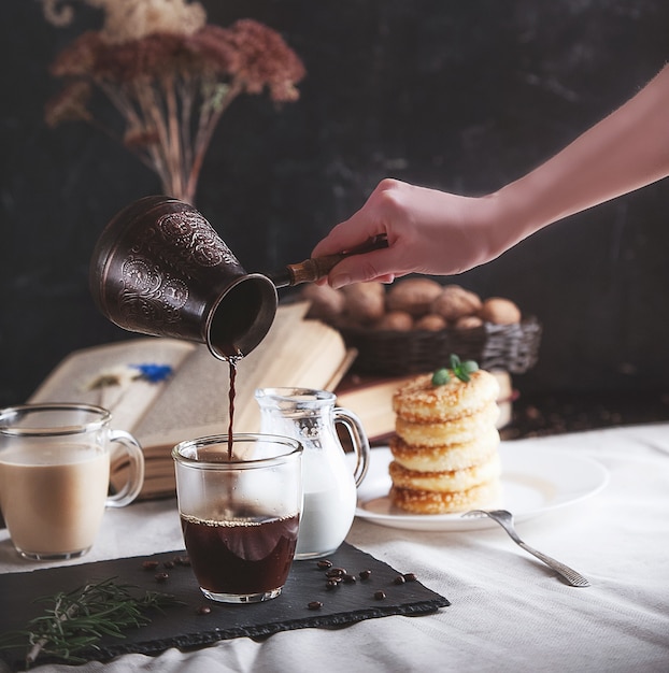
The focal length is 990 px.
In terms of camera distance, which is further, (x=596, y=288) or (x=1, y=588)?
(x=596, y=288)

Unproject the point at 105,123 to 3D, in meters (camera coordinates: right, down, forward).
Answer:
(-0.75, -0.70, 3.25)

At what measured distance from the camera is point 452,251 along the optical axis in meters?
1.52

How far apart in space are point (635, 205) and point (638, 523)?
6.17 ft

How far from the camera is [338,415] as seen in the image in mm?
1710

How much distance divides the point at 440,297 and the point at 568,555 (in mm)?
1198

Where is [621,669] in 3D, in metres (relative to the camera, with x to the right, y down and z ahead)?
(0.32, 0.37, 1.11)

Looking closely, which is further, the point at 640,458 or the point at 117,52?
the point at 117,52

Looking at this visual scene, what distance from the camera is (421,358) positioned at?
2.47m

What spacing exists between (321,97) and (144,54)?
33.2 inches

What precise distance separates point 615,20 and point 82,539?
2.52 metres

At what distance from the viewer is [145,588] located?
141 cm

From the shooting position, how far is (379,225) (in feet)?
5.01

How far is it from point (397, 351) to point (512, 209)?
99 centimetres

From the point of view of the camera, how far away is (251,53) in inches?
105

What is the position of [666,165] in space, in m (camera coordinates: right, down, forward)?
(0.47, -0.25, 1.42)

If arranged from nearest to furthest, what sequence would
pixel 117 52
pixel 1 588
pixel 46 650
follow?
1. pixel 46 650
2. pixel 1 588
3. pixel 117 52

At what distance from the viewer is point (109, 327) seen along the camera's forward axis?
338 centimetres

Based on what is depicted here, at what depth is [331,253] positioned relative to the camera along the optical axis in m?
1.58

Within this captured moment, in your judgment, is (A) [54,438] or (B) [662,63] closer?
(A) [54,438]

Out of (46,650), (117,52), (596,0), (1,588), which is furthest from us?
(596,0)

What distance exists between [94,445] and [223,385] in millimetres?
585

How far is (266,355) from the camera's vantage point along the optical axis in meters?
2.26
